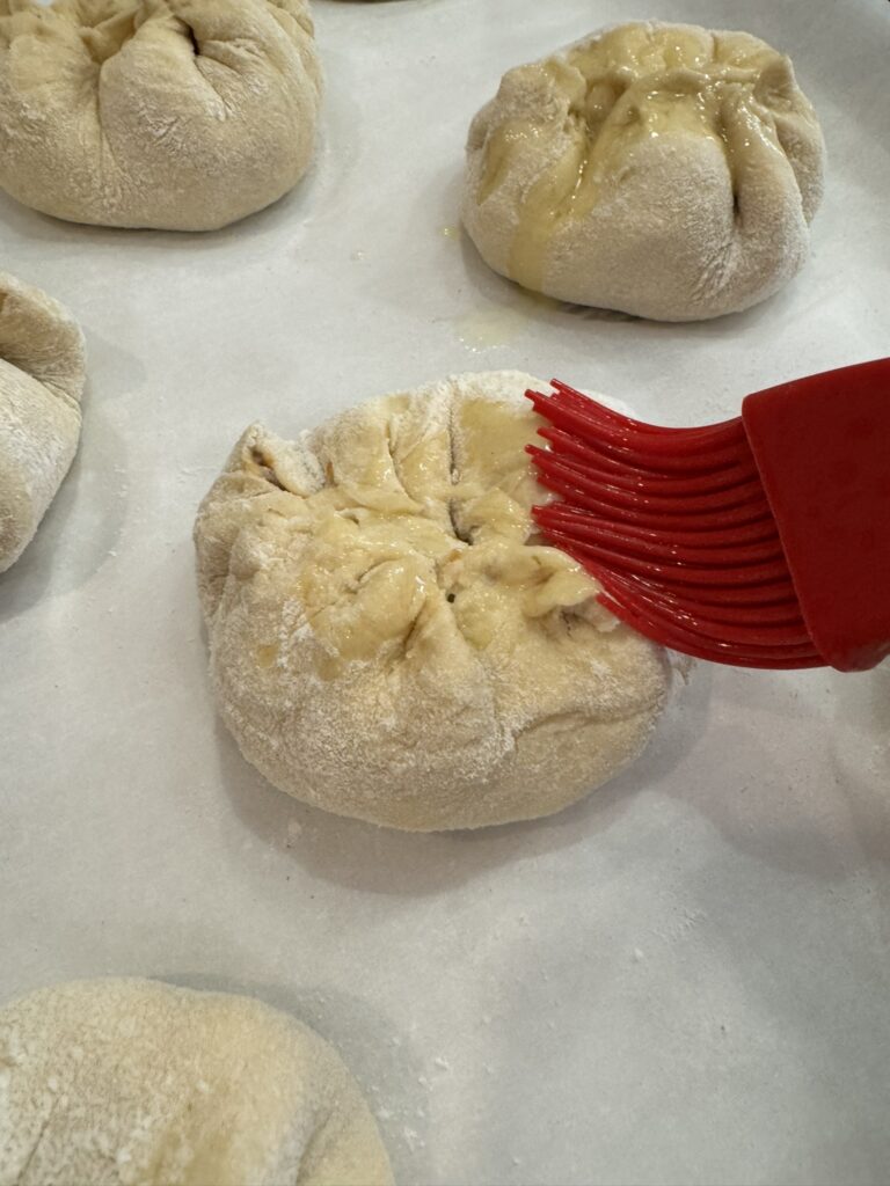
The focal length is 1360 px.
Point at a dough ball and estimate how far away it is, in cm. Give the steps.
Location: (413, 619)
Edge pixels: (249, 430), (574, 799)
Apparent span = √((574 - 249)² + (799 - 430)²) = 492 px
Actual span ≈ 9.0 cm
Depth = focal length × actual span / apparent span = 1360 × 9.0 / 492 = 24.9 cm
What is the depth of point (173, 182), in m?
0.327
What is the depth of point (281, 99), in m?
0.327
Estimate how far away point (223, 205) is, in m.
0.335
